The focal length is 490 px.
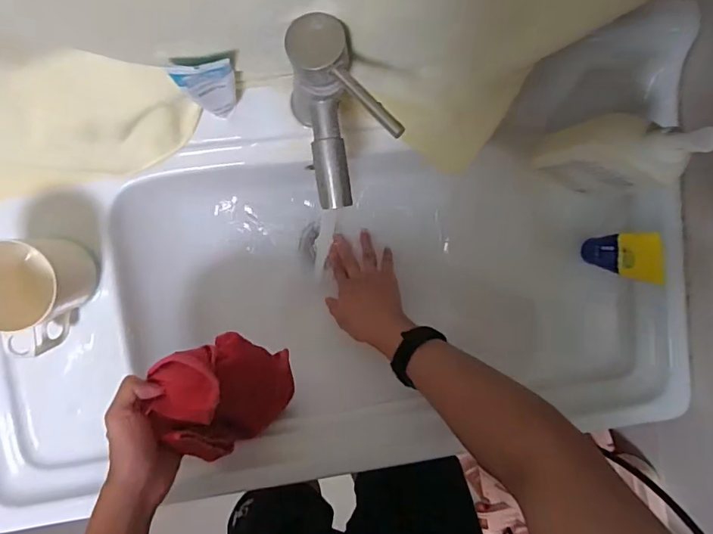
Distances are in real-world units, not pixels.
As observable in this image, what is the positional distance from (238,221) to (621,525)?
52.6 centimetres

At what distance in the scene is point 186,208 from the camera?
0.633 metres

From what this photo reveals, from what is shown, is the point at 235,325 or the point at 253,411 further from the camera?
the point at 235,325

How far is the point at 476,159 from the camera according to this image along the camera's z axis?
1.857ft

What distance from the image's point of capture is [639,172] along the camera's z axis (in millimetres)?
430

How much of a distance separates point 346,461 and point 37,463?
0.346m

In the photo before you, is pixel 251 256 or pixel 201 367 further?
pixel 251 256

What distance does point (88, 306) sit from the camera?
53.1 centimetres

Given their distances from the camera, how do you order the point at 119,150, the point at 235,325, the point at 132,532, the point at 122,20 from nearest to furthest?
the point at 122,20 < the point at 132,532 < the point at 119,150 < the point at 235,325

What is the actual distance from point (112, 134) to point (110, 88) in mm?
47

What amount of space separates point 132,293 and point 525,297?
18.03 inches

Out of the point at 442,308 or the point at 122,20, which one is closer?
the point at 122,20

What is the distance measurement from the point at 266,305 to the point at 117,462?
0.964 feet

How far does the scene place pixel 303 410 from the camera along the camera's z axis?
2.131 feet

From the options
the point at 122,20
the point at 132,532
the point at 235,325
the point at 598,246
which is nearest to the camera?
the point at 122,20

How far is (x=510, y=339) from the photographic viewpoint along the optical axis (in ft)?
1.911

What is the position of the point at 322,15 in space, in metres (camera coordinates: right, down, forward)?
(-0.025, -0.185, 0.360)

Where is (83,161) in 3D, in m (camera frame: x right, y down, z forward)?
(-0.277, -0.107, 0.496)

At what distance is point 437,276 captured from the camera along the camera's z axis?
2.012ft

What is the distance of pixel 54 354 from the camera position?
0.532 m

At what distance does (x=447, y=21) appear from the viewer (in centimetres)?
34.3

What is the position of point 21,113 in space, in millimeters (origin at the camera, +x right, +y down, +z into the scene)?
(-307, -141, 449)

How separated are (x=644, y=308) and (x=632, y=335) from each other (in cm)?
3.7
